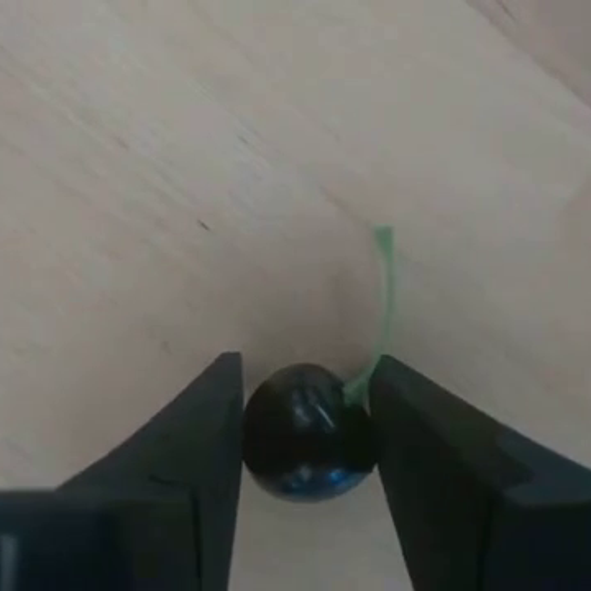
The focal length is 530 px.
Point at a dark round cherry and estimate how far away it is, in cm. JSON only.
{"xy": [307, 432], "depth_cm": 9.1}
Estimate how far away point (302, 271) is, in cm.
10.5
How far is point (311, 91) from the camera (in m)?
0.10
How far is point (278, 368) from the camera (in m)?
0.11
